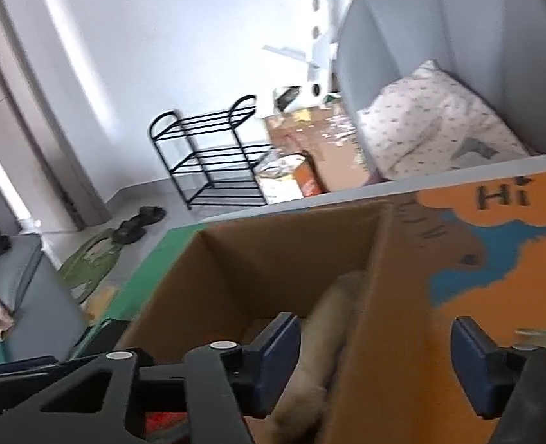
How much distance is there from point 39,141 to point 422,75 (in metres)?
2.584

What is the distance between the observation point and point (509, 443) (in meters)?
0.057

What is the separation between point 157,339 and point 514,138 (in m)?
0.805

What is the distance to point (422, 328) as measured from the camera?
283mm

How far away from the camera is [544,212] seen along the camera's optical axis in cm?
36.7

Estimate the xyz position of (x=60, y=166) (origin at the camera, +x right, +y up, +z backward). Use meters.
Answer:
(-1.358, 0.329, -2.817)

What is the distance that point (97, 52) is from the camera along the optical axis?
245.9 cm

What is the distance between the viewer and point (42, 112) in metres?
2.610

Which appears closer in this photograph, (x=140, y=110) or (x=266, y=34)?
(x=266, y=34)

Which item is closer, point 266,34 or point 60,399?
point 60,399

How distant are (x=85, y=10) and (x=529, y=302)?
8.709 feet

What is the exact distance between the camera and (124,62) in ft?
7.948

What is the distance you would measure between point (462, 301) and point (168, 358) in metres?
0.215

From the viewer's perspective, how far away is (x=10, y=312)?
1.472m

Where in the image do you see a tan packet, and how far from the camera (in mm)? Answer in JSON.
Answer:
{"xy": [326, 338], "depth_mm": 273}

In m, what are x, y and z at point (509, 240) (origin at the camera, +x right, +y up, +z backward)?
(0.192, -0.016, -0.361)

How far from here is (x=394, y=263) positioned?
267 millimetres
